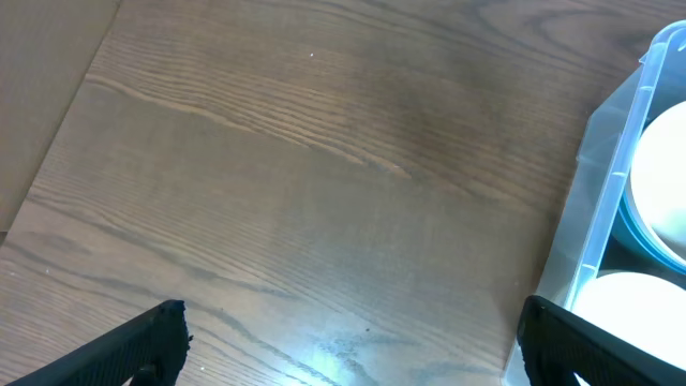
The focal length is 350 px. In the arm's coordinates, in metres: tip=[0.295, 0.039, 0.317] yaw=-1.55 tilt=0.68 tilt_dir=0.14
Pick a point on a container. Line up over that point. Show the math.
Container: pixel (651, 91)
Going straight down, the gripper lands at: (370, 281)
Gap right in the picture ≈ 0.231 m
Gap up in the picture ≈ 0.154 m
Picture right, in the arm's axes = (cos(yaw), sin(yaw)) = (cos(-1.55), sin(-1.55)) = (0.021, -1.000)
Picture up, in the arm's axes = (-sin(yaw), cos(yaw)) = (1.000, 0.021)
Move = gap right × picture right + gap up × picture up = 0.231 × (0.021, -1.000) + 0.154 × (1.000, 0.021) = (0.159, -0.228) m
Goal = tip + move = (0.295, 0.039) + (0.159, -0.228) = (0.454, -0.189) m
Length of the move = √(0.159² + (-0.228)²) = 0.278 m
Lined up before the move (within 0.02 m)? 0.278 ≥ 0.02, so no
